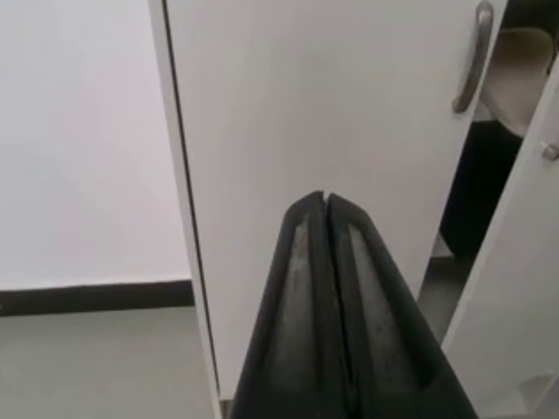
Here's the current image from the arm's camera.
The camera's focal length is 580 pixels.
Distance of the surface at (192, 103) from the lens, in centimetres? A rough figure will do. 45 centimetres
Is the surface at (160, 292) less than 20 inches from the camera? no
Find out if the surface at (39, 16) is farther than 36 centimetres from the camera yes
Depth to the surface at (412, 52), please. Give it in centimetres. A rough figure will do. 45 centimetres
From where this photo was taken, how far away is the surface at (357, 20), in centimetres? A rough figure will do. 43 centimetres
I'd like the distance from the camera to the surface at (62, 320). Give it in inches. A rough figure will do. 42 inches
